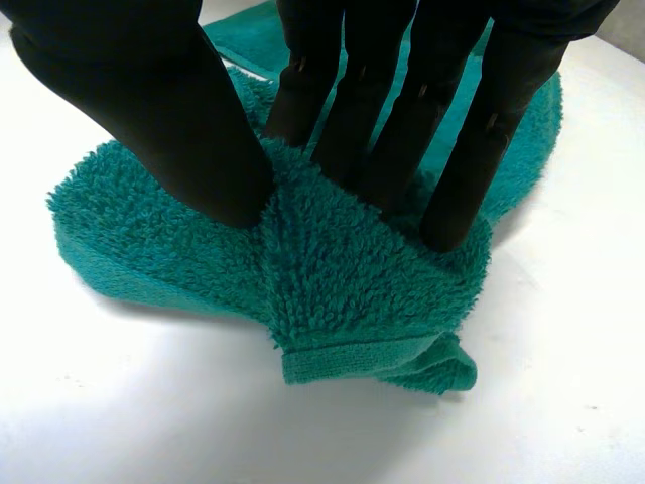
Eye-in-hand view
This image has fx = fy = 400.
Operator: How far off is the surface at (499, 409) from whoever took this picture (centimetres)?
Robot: 15.3 cm
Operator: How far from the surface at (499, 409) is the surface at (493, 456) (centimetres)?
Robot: 1.8 cm
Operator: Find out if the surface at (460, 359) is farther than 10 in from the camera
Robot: no
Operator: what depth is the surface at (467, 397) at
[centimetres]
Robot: 15.4 cm
